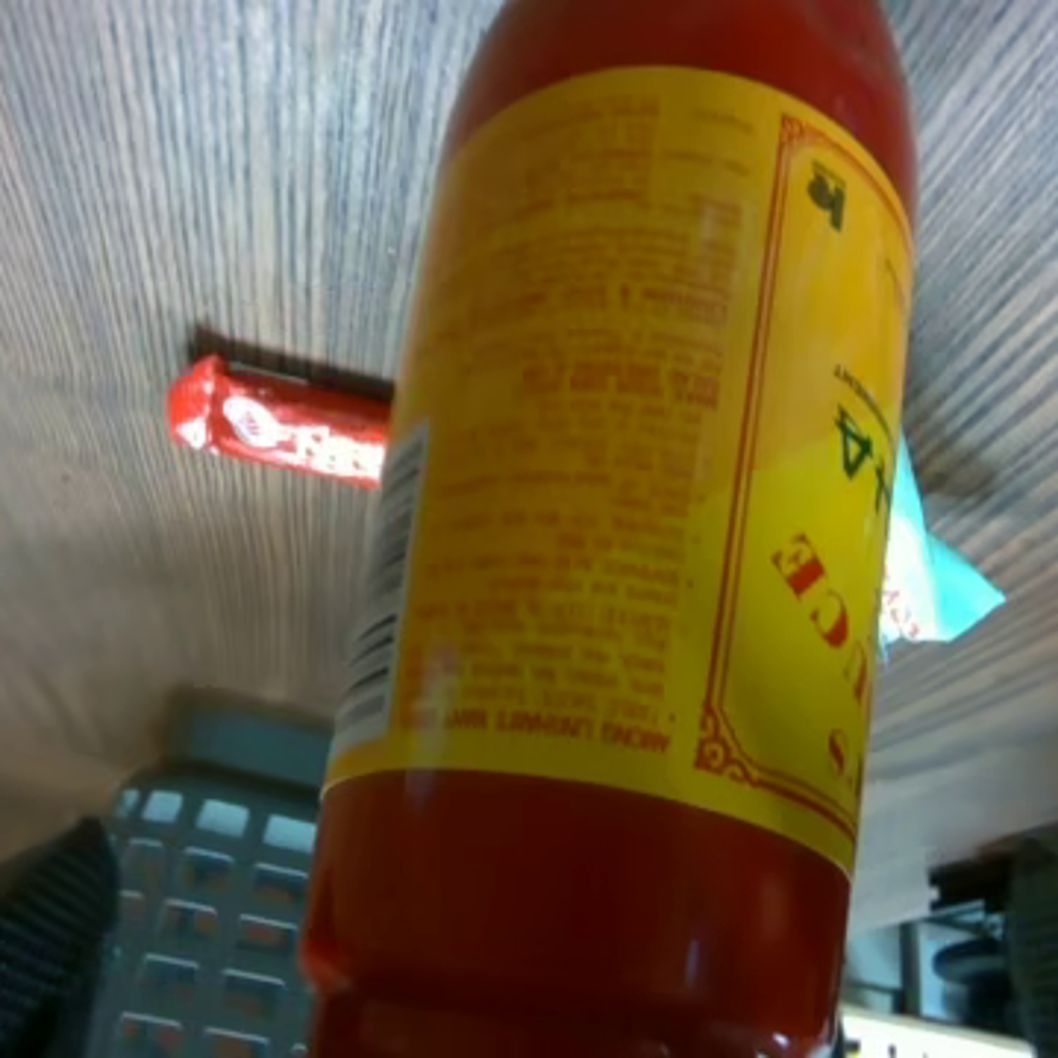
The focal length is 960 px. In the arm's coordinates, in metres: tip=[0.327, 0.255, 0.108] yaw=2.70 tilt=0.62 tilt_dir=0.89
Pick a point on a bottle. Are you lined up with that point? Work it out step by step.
Bottle: pixel (586, 847)
Going straight down, the gripper lands at: (689, 122)
Gap right in the picture ~ 0.002 m
Gap up in the picture ~ 0.019 m (measured parallel to the ground, though from here the point appears below the landing spot)
Picture right, in the arm's axes = (cos(yaw), sin(yaw)) = (cos(2.70), sin(2.70)) = (-0.904, 0.427)
Picture up, in the arm's axes = (-sin(yaw), cos(yaw)) = (-0.427, -0.904)
Move = gap right * picture right + gap up * picture up = 0.002 * (-0.904, 0.427) + 0.019 * (-0.427, -0.904) = (-0.010, -0.016) m
Target = tip + move = (0.327, 0.255) + (-0.010, -0.016) = (0.317, 0.239) m
Length of the move = sqrt((-0.010)**2 + (-0.016)**2) = 0.019 m
Lined up (within 0.02 m)? 0.019 < 0.02, so yes
